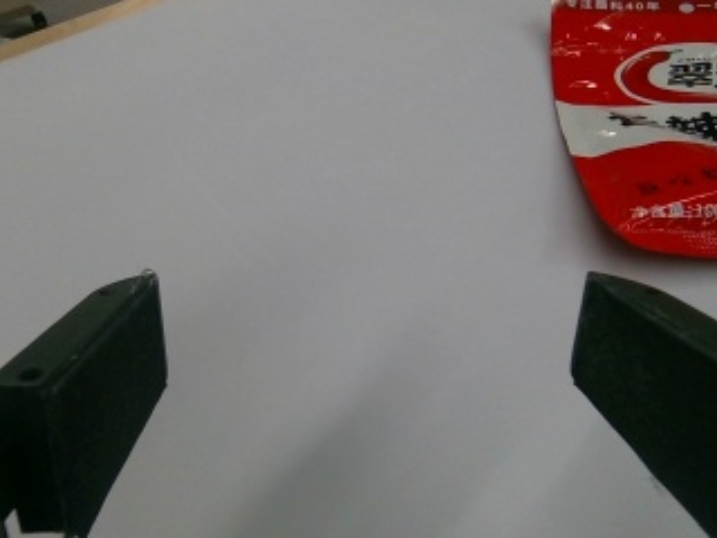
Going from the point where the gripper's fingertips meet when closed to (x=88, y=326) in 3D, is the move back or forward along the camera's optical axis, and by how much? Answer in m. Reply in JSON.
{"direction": "back", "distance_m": 0.043}

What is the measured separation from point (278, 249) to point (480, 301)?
0.085m

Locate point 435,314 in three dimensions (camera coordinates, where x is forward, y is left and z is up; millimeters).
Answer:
(187, -29, -17)

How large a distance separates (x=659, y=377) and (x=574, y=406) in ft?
0.295

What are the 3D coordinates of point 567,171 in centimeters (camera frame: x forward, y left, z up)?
(24.0, -9.9, 4.6)

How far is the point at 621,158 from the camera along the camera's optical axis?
0.225 metres

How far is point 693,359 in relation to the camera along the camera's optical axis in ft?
0.246

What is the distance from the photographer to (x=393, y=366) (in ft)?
0.568

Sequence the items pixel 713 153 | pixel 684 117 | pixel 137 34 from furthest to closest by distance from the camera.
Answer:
pixel 137 34
pixel 684 117
pixel 713 153

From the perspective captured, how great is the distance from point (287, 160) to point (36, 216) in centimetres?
12.6

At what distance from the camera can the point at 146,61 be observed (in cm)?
32.1

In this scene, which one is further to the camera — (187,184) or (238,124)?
(238,124)

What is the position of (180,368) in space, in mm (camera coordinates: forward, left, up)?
(171, 65, -36)

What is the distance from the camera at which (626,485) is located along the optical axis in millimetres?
149

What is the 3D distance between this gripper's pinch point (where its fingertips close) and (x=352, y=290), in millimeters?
81

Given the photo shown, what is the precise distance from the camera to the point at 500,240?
21.1cm

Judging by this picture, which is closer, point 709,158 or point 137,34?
point 709,158

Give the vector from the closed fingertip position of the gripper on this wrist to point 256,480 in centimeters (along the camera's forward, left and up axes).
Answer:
(3.3, 3.1, -5.8)

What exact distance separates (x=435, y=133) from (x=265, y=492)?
19.4 cm

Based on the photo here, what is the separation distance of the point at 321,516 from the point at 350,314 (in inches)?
2.83

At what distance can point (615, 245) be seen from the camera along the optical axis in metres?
0.210

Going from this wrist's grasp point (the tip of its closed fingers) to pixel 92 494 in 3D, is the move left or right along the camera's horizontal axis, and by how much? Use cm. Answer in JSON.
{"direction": "left", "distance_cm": 3.8}

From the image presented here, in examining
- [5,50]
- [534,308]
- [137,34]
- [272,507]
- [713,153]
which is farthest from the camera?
[5,50]

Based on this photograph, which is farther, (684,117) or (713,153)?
(684,117)

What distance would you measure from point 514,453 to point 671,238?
106 mm

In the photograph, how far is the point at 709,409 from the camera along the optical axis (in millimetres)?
73

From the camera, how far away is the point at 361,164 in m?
0.246
